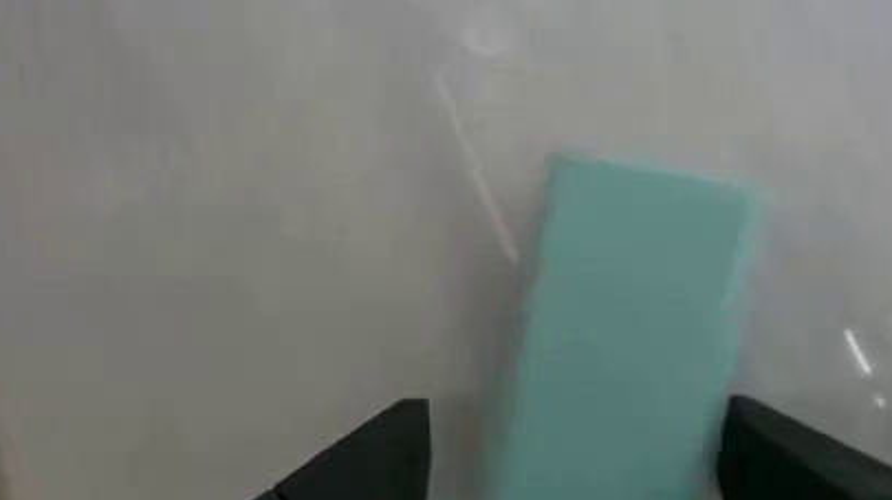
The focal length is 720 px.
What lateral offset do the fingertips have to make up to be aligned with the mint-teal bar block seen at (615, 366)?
Right by 2 millimeters

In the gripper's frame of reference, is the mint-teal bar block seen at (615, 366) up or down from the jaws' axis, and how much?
Up by 15 millimeters

